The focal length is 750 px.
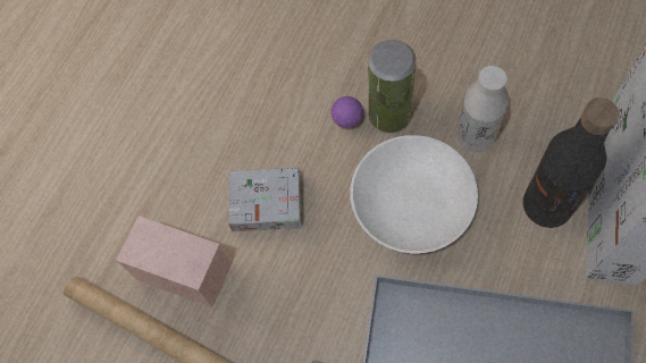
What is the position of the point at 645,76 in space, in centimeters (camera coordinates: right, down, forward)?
(31.2, -10.2, 71.0)

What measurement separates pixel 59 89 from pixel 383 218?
0.451 m

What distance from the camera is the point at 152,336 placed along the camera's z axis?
0.824m

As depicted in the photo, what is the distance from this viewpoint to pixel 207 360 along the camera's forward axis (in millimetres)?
809

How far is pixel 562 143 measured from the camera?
2.395 ft

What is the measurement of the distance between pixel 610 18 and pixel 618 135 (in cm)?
26.4

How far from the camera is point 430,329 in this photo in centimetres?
82.9

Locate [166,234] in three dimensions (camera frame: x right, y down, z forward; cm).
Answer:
(-16.7, 5.6, 81.4)

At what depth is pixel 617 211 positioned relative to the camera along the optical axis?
74.7cm

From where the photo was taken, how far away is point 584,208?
875 millimetres

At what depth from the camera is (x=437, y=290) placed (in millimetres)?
845

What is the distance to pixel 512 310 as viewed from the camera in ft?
2.725
